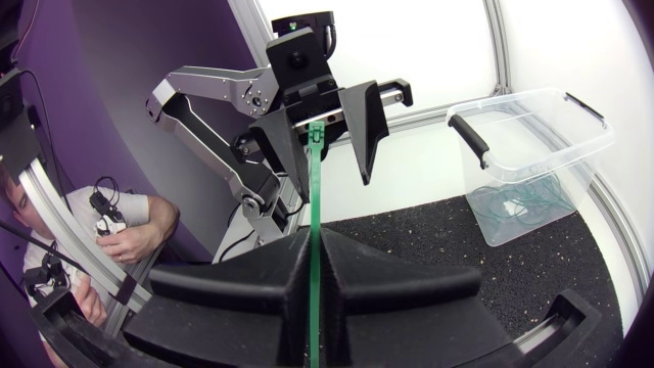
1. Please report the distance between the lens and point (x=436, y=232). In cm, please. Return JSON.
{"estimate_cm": 35.5}
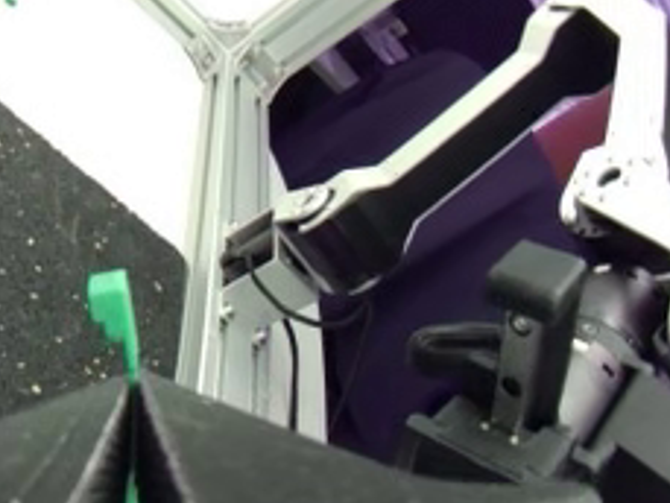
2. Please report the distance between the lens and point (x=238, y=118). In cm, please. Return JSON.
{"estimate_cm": 73.5}
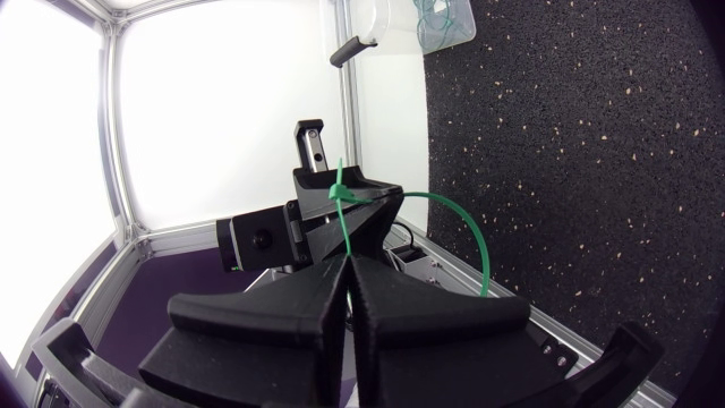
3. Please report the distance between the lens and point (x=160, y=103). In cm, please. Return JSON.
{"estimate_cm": 57.3}
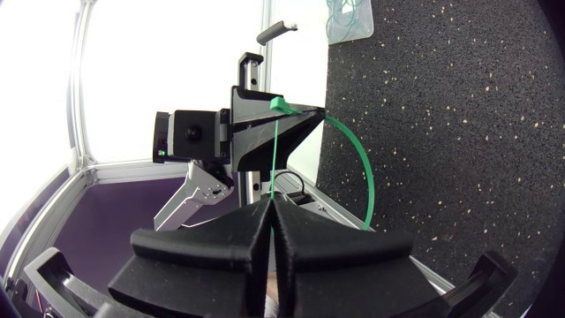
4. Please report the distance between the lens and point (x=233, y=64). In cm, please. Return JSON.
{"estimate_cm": 70.8}
